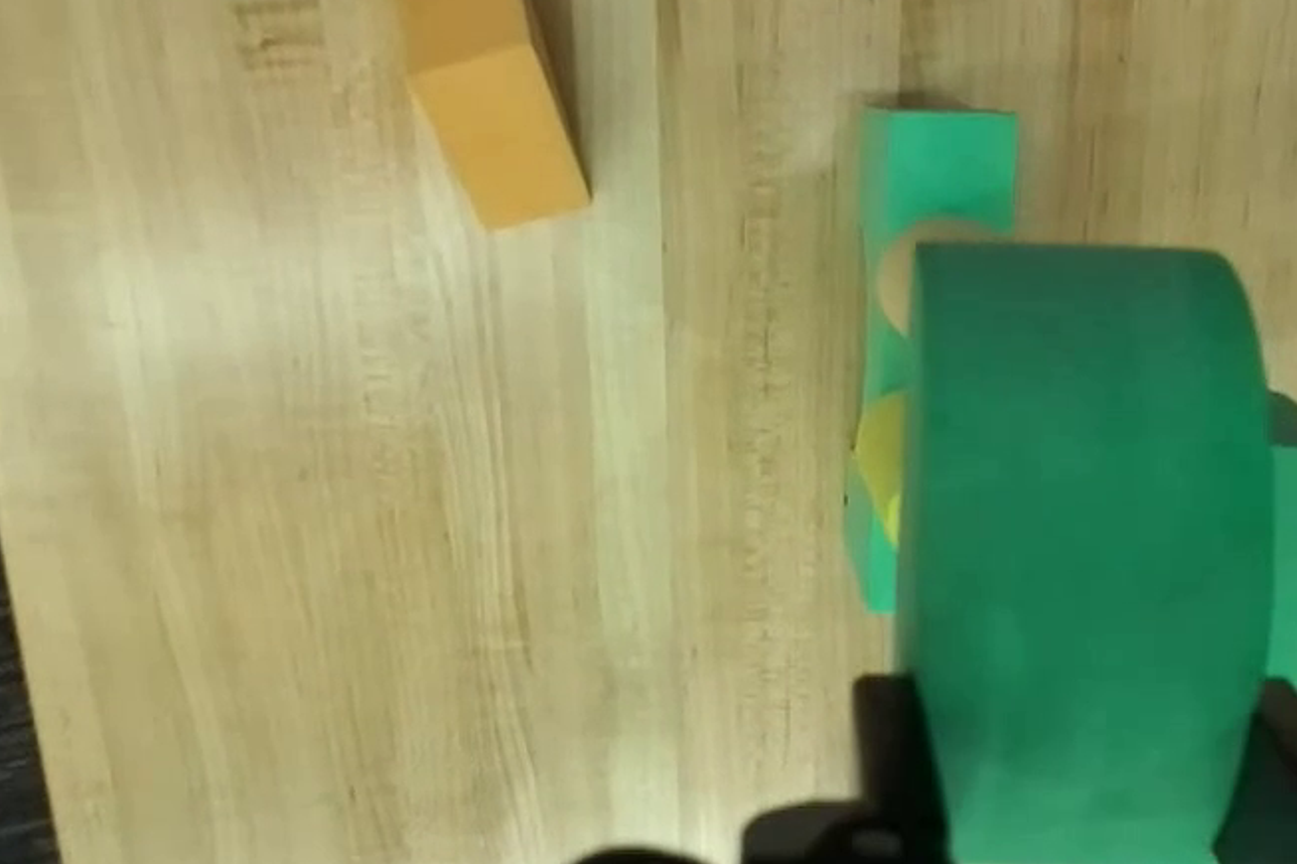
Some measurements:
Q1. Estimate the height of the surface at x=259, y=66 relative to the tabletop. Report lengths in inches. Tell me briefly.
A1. Measured up from the tabletop, the surface at x=259, y=66 is at 0.0 inches.

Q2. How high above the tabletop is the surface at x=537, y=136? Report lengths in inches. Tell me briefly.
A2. The surface at x=537, y=136 is 1.3 inches above the tabletop.

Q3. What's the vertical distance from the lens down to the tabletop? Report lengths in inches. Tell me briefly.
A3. The camera is 20.6 inches above the tabletop.

